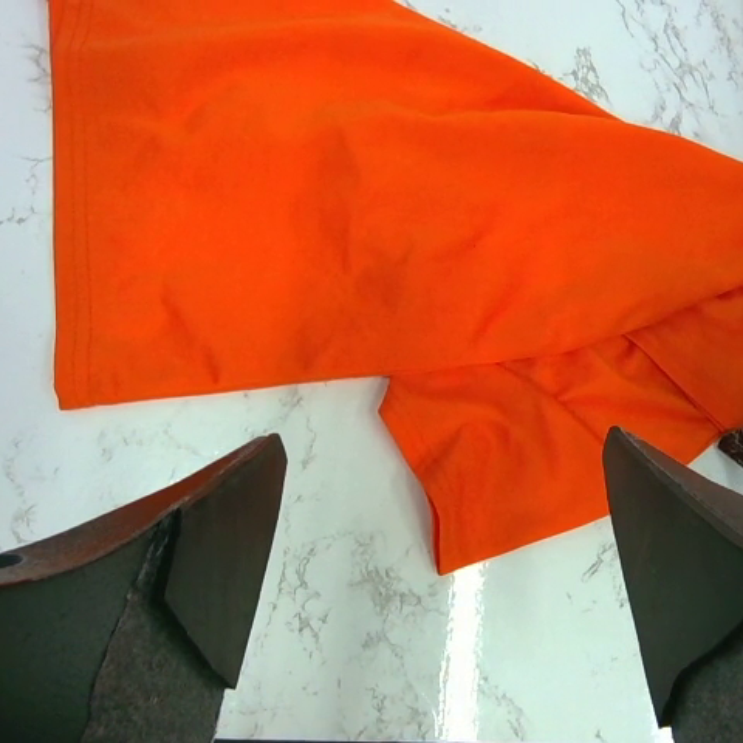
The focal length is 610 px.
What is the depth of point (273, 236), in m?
0.36
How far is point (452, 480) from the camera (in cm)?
34.7
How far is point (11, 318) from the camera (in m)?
0.31
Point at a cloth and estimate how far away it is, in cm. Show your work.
Position in the image: (310, 189)
Edge pixels: (54, 128), (732, 425)
Apparent size = sqrt((732 - 54)^2 + (425 - 128)^2) = 740 px
Actual size ≈ 45.4 cm
Distance = focal length * actual size / apparent size = 610 * 45.4 / 740 = 37.4 cm
